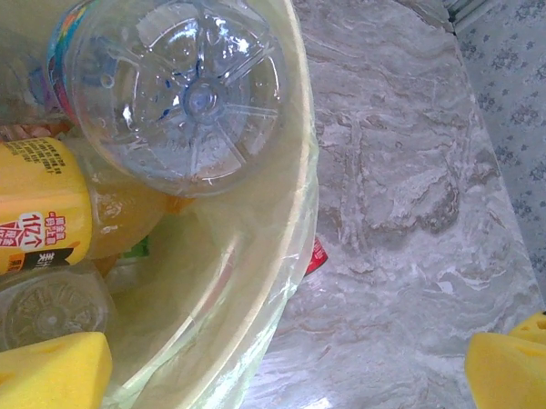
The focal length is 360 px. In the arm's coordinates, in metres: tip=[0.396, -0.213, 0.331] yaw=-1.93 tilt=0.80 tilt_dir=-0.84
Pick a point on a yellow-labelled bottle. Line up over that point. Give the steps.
Yellow-labelled bottle: pixel (27, 219)
Where the gripper would land: (262, 346)
Error right in the image ≈ -0.077 m
Error up in the image ≈ 0.046 m
Image right, in the arm's axes = (cos(yaw), sin(yaw)) = (cos(-1.93), sin(-1.93)) = (-0.352, -0.936)
Image up, in the arm's axes = (-sin(yaw), cos(yaw)) = (0.936, -0.352)
Move = error right × image right + error up × image up = -0.077 × (-0.352, -0.936) + 0.046 × (0.936, -0.352) = (0.070, 0.056) m
Goal = tip + move = (0.396, -0.213) + (0.070, 0.056) = (0.466, -0.157) m
Length of the move = √(0.070² + 0.056²) = 0.090 m
Lined up before the move (within 0.02 m)? 0.090 ≥ 0.02, so no
